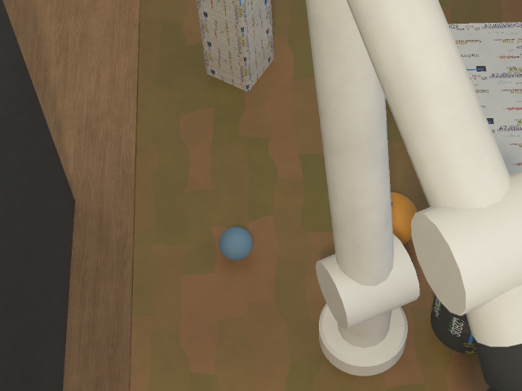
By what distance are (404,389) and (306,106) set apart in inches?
17.26

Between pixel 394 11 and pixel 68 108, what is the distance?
1962 mm

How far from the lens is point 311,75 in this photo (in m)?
1.478

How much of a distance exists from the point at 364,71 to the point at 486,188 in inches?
7.98

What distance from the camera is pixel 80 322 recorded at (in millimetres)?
2273

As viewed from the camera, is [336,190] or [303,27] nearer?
[336,190]

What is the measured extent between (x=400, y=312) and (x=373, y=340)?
2.30 inches

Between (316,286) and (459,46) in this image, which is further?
(459,46)

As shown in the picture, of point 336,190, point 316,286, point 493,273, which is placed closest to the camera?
point 493,273

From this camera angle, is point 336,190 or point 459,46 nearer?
point 336,190

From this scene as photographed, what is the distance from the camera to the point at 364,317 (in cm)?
110.3

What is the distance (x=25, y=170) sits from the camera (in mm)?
1979

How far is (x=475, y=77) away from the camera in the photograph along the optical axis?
1.461 meters

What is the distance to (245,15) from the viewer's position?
134.5 cm

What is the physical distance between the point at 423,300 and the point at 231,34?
0.433 metres

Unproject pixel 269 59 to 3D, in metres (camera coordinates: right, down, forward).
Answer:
(0.012, -0.195, 1.483)

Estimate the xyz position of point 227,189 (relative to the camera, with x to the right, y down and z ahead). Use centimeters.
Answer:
(-4.5, -0.8, 137.6)

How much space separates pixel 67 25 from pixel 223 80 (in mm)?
1398

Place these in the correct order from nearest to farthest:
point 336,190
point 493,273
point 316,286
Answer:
point 493,273
point 336,190
point 316,286

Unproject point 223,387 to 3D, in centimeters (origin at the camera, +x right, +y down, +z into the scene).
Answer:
(-4.4, 22.7, 122.1)

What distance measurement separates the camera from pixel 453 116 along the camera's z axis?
28.64 inches

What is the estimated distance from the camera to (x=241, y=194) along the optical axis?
1371 mm

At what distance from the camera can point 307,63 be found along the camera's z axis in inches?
58.68
